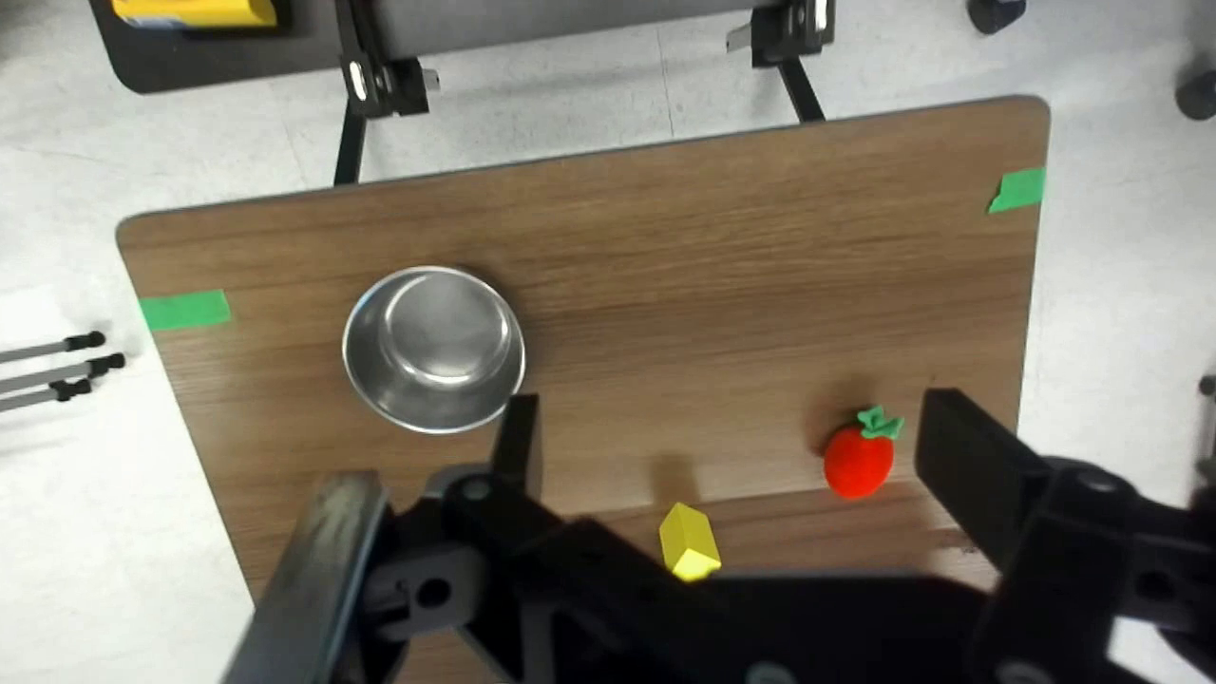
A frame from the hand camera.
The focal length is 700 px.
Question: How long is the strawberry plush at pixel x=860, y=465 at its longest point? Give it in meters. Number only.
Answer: 0.071

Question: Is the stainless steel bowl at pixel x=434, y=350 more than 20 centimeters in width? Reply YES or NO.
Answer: NO

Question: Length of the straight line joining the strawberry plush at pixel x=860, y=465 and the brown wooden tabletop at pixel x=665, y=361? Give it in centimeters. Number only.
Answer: 16.6

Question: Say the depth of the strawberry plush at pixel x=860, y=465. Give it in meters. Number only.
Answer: 0.523

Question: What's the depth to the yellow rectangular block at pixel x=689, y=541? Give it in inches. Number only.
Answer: 20.5

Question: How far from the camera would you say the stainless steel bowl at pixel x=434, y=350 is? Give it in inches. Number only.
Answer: 20.1

